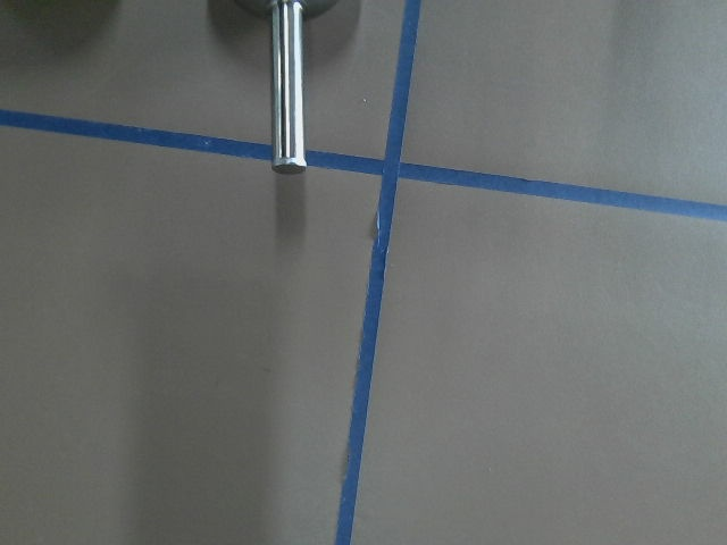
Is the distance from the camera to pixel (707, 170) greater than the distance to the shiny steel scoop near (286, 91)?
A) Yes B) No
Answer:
A)
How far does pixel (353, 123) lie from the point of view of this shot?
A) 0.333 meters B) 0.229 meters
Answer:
A)
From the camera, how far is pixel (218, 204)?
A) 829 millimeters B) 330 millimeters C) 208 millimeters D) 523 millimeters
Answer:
B)
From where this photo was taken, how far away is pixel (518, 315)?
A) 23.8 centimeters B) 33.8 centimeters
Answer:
B)
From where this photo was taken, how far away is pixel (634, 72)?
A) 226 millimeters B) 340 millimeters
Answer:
B)
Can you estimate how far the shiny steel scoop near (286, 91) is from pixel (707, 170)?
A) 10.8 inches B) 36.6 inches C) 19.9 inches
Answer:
A)
